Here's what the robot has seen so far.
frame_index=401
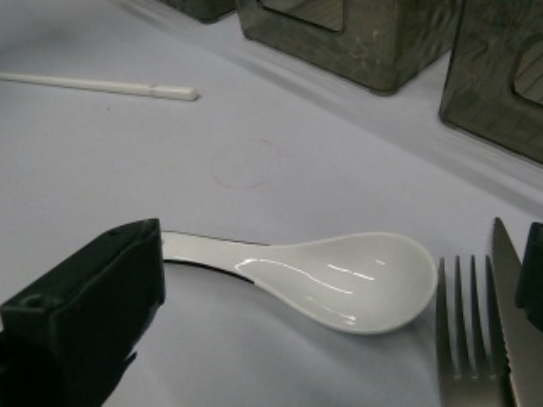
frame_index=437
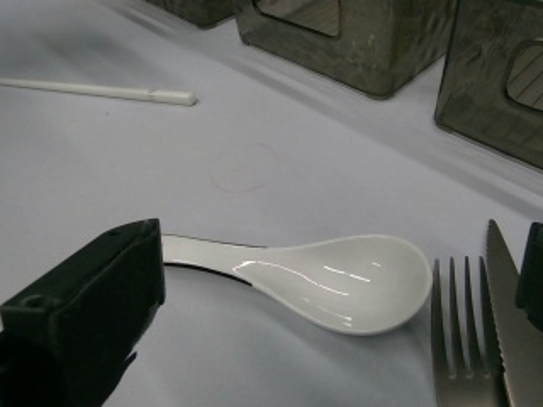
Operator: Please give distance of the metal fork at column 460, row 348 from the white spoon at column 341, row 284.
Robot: 48 mm
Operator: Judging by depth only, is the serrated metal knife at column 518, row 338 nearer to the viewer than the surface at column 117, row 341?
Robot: No
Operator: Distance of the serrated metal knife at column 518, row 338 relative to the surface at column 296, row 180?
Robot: 120 mm
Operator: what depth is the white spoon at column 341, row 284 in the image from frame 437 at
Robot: 146 mm
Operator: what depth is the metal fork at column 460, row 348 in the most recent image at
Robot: 126 mm
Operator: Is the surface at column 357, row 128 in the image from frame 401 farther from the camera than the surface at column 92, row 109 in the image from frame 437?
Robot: No
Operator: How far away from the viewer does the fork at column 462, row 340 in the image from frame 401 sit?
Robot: 126 mm
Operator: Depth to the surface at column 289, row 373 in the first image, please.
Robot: 133 mm
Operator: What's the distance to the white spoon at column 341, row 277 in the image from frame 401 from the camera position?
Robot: 145 mm
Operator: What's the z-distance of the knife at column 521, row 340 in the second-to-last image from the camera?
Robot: 121 mm
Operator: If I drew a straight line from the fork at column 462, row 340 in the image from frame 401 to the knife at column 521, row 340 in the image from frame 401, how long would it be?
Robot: 20 mm
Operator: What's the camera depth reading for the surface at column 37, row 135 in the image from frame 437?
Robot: 264 mm
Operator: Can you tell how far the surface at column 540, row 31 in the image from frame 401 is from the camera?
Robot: 140 mm
